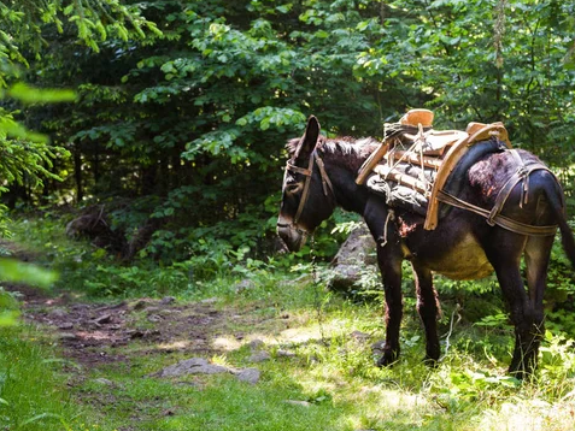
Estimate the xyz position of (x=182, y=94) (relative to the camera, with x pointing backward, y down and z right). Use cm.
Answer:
(-1267, -236, -204)

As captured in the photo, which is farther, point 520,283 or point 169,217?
point 169,217

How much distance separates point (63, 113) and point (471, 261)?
1086cm

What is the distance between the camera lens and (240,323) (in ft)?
28.1

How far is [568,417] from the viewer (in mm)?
4293

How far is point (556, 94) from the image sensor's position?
841 centimetres

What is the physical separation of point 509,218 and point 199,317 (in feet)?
17.1

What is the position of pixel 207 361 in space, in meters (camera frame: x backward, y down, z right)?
(-6.71, 1.51, -0.82)

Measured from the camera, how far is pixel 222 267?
11.4 m

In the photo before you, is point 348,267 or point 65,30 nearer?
point 348,267

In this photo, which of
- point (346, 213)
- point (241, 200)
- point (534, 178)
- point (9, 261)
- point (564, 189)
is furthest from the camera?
point (241, 200)

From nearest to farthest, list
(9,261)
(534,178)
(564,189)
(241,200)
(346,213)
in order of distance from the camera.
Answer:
(9,261) < (534,178) < (564,189) < (346,213) < (241,200)

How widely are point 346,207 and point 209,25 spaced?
5674 mm

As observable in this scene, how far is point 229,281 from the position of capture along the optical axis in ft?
35.9

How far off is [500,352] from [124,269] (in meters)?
7.66

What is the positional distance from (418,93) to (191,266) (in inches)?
211

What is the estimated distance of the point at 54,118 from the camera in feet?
44.3

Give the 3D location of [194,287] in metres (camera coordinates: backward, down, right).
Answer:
(-10.98, 1.21, -1.56)

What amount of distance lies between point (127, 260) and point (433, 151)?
29.6 ft

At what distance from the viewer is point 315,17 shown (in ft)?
34.8

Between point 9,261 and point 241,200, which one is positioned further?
point 241,200

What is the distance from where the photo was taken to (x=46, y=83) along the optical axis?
12744mm

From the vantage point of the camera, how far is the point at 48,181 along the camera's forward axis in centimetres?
2335
